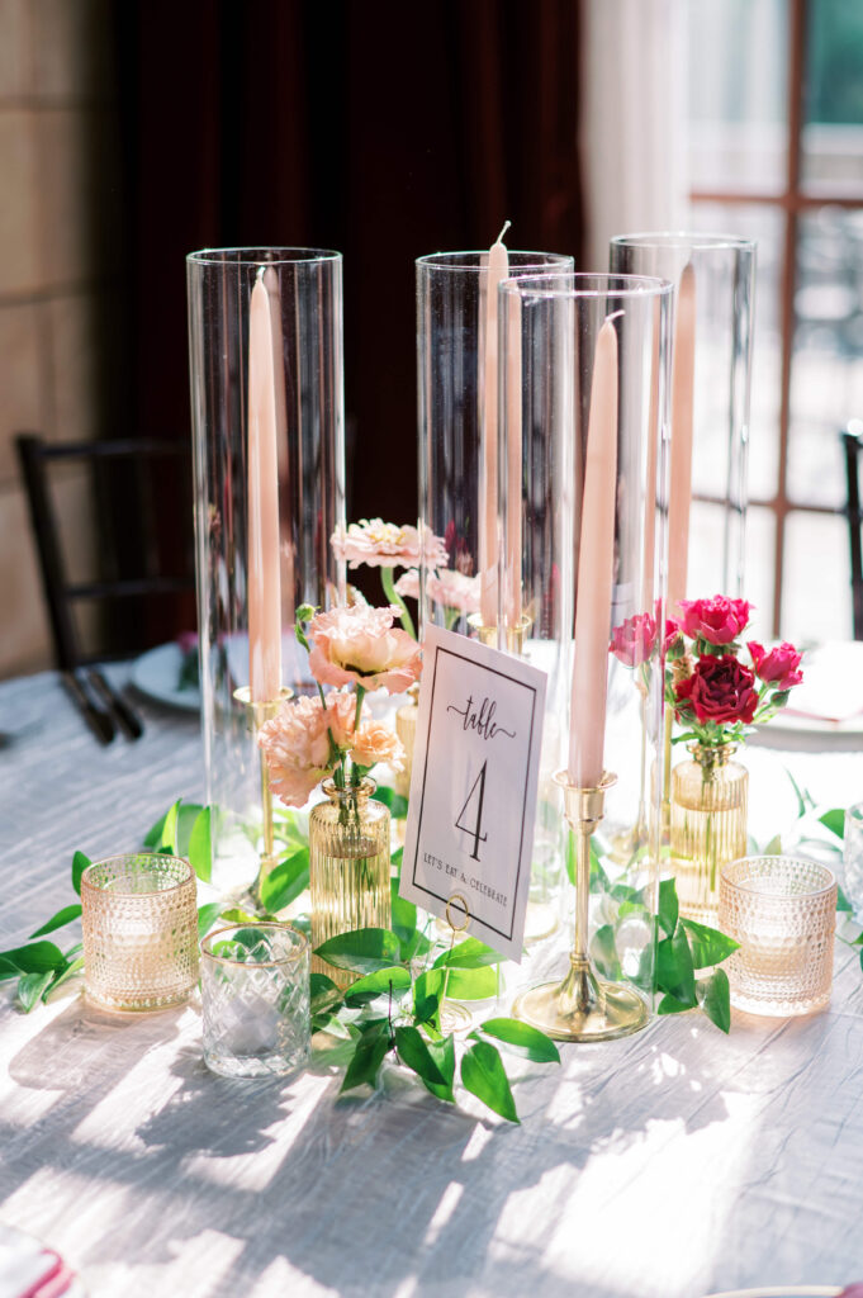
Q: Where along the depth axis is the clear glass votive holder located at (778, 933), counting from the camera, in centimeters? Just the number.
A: 132
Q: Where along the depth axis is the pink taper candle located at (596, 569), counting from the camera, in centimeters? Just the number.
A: 122
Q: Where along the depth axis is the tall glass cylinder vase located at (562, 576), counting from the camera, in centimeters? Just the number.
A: 129
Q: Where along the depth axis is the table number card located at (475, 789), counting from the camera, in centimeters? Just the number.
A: 130
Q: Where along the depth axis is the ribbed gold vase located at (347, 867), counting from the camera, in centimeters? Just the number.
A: 133
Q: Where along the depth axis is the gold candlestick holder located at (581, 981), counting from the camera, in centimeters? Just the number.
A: 130
